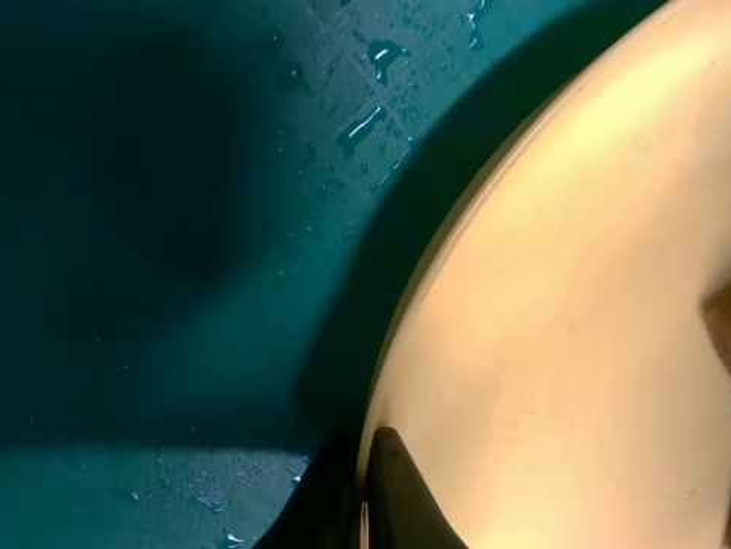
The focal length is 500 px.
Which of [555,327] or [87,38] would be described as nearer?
[87,38]

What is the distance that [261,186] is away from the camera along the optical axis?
80 mm

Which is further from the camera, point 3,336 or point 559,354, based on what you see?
point 559,354

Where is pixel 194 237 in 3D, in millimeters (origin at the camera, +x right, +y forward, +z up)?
(-28, 80, 6)

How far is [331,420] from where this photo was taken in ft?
0.32

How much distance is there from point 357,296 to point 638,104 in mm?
63

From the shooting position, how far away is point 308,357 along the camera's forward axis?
0.09 metres

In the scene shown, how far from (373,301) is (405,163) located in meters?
0.03

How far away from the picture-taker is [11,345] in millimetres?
79

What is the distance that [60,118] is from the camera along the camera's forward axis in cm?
7.0

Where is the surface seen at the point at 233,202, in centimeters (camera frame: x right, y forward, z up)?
(-2.1, 8.0, 1.2)

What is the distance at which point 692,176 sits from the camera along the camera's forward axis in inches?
3.89

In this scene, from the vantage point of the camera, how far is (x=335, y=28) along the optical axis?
0.07m

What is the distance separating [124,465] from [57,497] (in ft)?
0.04

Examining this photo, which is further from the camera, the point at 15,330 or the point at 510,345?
the point at 510,345

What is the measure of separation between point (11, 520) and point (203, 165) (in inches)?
2.92

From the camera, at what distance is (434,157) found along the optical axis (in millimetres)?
84
